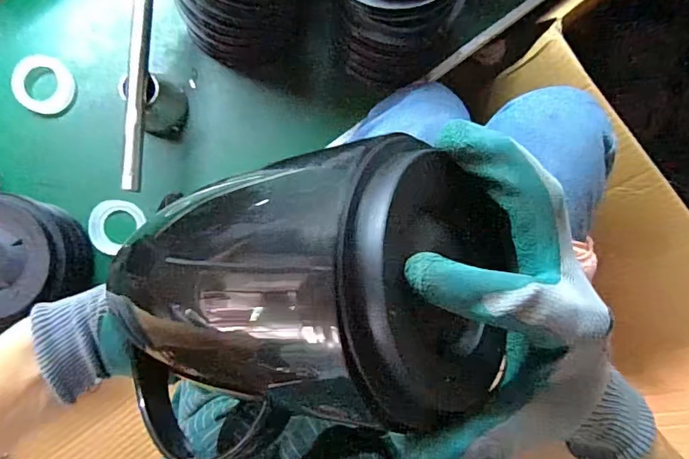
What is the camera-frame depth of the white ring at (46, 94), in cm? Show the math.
Edges: (9, 86), (77, 86)
Actual size parallel to the image plane ≈ 7.1 cm
Size in pixels = 77 − 9 = 68 px
Focal length ≈ 480 px
Distance from the camera = focal length × actual size ÷ size in pixels = 480 × 7.1 ÷ 68 = 50.1 cm
